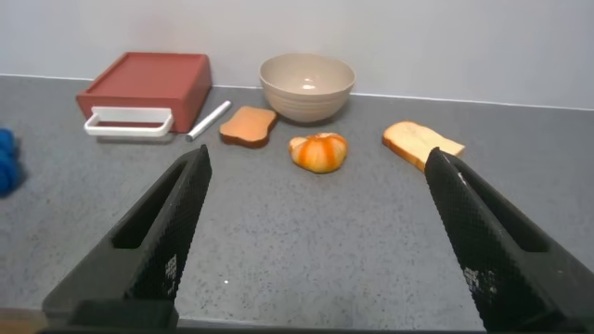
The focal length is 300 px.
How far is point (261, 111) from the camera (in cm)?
63.1
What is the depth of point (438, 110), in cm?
70.2
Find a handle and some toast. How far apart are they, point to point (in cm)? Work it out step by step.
Handle: at (106, 114), depth: about 56.6 cm
Toast: at (246, 129), depth: about 58.0 cm
Offset in the image plane: about 26.5 cm
Depth offset = 58.0 - 56.6 = 1.4 cm
Distance = sqrt(offset in the image plane^2 + depth offset^2) = sqrt(26.5^2 + 1.4^2) = 26.5 cm
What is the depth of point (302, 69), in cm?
69.0
